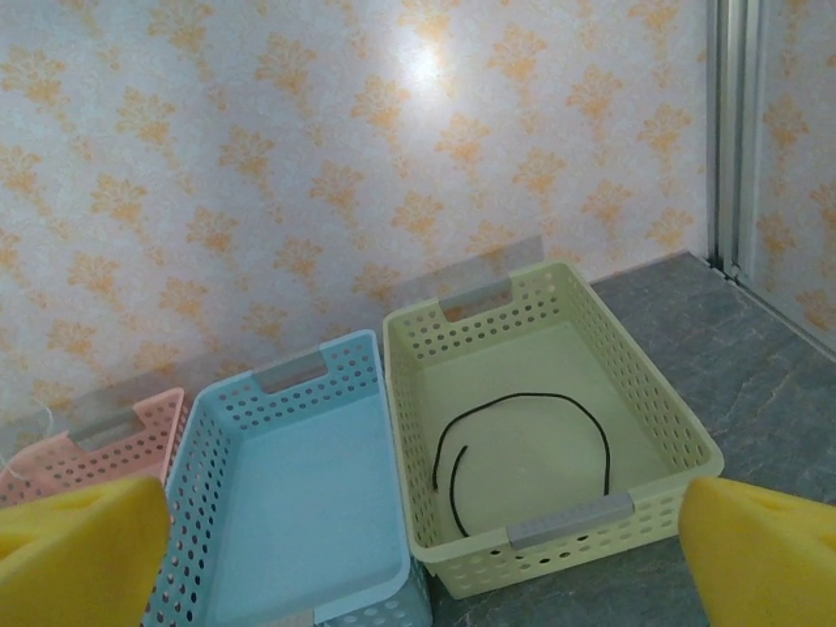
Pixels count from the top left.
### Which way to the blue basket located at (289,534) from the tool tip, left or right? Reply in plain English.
I'd say left.

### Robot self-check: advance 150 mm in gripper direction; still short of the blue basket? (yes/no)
yes

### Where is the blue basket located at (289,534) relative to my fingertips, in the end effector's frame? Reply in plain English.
Move 123 mm left, 317 mm down and 260 mm forward.

